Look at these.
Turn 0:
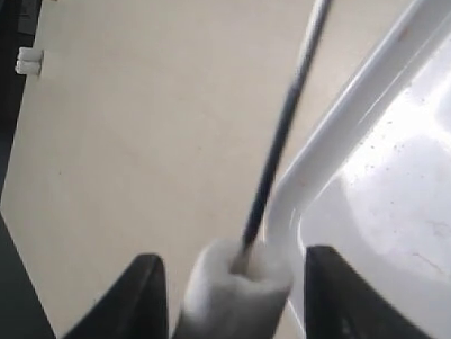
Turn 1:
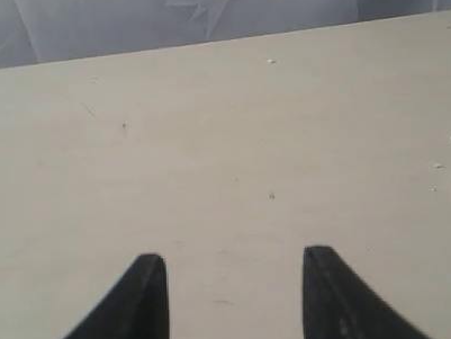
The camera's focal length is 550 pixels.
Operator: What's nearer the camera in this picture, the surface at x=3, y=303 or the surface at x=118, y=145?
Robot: The surface at x=3, y=303
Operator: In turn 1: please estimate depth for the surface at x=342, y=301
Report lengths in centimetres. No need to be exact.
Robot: About 9 cm
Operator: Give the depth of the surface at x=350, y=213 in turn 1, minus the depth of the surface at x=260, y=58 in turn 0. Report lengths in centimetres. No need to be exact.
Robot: 8 cm
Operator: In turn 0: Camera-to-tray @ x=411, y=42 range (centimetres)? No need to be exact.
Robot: About 22 cm
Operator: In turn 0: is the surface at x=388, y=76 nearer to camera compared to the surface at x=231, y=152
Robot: Yes
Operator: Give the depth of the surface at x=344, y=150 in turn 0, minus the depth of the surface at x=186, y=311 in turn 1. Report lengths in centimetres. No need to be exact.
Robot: -9 cm
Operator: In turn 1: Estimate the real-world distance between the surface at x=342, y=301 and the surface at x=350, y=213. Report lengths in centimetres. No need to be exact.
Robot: About 31 cm
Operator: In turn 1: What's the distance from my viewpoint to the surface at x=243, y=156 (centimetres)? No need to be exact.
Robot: About 46 cm
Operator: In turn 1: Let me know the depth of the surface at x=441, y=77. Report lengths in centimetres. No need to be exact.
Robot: About 54 cm
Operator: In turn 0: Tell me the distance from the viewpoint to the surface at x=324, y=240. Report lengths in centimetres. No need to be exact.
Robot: About 26 cm
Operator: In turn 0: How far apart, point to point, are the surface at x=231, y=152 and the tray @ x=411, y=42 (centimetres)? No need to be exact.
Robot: About 13 cm
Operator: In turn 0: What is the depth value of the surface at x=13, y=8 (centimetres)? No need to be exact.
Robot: About 153 cm
